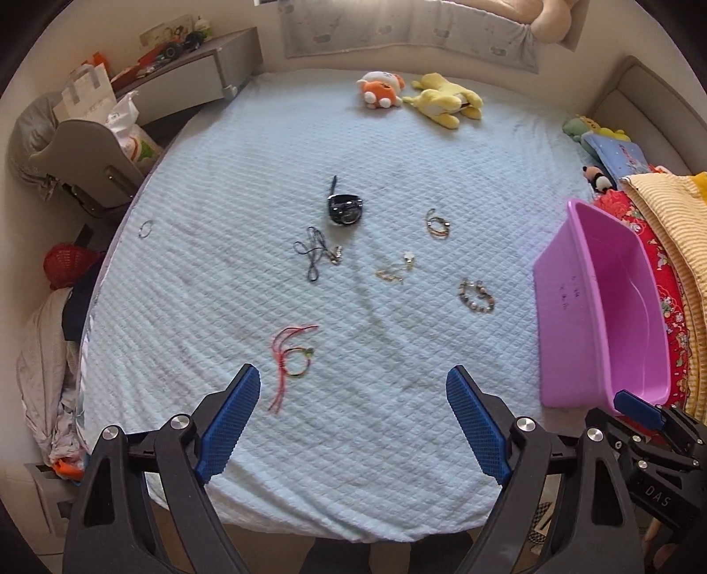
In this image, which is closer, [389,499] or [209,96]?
[389,499]

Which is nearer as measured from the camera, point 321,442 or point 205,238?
point 321,442

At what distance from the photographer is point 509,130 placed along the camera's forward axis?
706 mm

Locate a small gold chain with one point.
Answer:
[396,270]

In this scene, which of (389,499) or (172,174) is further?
(172,174)

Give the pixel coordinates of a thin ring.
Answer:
(146, 228)

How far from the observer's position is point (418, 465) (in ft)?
1.11

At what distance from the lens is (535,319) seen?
1.416 ft

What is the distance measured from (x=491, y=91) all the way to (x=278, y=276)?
3.949 feet

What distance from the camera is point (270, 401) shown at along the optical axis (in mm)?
377

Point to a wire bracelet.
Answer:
[438,226]

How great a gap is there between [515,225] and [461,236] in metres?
0.16

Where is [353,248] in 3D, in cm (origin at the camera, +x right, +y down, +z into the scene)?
(-0.2, -8.4, 48.6)

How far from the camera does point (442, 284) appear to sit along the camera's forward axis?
1.517 ft

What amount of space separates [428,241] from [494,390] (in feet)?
0.98

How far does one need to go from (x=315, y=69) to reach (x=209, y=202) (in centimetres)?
82.6

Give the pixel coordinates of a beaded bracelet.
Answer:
[476,297]

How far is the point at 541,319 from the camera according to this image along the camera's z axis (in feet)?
1.37

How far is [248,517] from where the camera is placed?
0.29m

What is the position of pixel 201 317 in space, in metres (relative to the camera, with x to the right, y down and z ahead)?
(-0.276, 0.040, 0.433)

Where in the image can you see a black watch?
(346, 208)

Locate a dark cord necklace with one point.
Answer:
(316, 256)

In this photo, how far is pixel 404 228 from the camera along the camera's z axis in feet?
1.68
